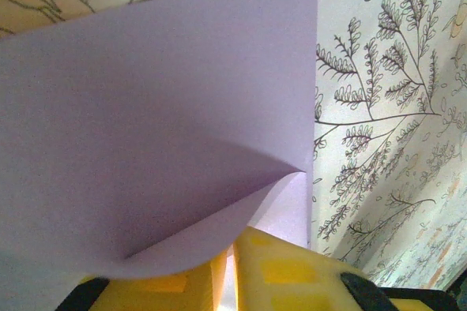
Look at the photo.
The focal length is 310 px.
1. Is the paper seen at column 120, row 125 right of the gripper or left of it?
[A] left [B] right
[A] left
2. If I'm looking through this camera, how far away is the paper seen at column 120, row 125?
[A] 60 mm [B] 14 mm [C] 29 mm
[A] 60 mm
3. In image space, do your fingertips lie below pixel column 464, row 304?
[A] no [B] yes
[A] no
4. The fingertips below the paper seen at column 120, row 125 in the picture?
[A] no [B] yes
[B] yes
